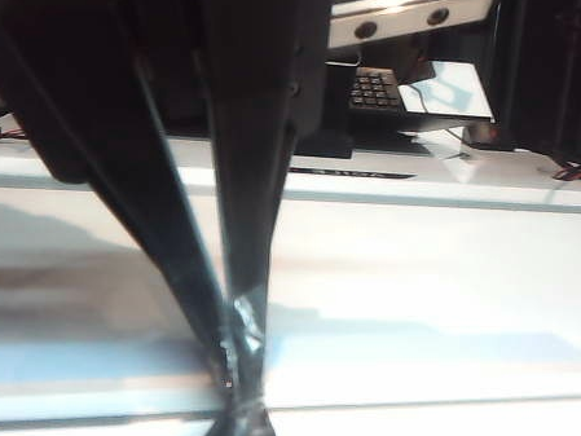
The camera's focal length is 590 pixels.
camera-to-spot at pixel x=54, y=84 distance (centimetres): 10.4
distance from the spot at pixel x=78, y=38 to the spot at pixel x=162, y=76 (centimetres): 1.7
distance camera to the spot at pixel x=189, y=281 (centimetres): 11.6
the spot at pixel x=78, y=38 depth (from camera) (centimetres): 10.3
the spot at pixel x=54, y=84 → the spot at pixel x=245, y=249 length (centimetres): 4.6
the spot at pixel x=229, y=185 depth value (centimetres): 11.4
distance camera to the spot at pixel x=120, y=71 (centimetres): 10.7
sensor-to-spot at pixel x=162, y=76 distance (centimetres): 11.4
